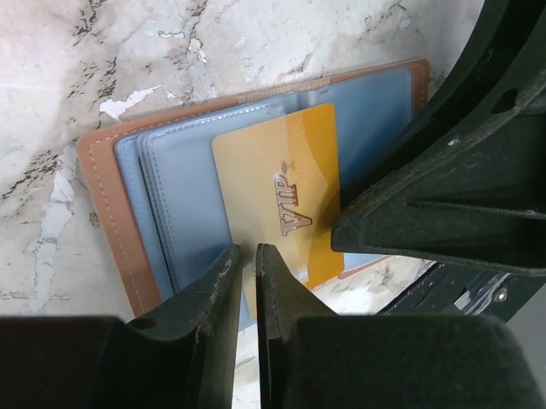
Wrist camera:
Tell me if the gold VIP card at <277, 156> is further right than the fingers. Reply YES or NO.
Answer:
YES
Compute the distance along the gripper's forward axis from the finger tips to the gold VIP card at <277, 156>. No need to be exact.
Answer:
around 0.03 m
